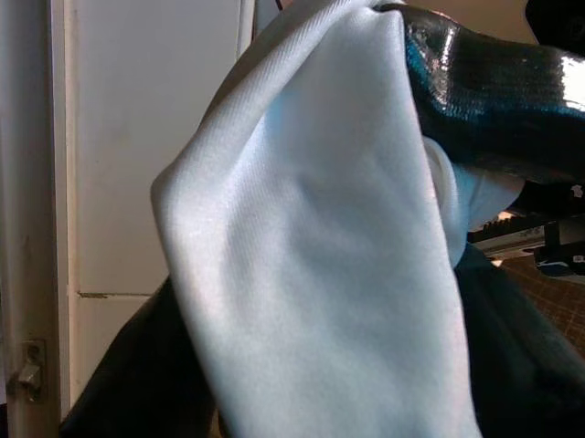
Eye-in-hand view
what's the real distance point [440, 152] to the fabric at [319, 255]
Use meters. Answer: Around 0.028 m.
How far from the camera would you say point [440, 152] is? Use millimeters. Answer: Around 66 mm.
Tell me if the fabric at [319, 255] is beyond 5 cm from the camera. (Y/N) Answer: Y.
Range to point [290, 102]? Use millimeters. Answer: Around 65 mm.
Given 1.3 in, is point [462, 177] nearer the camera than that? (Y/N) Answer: N.
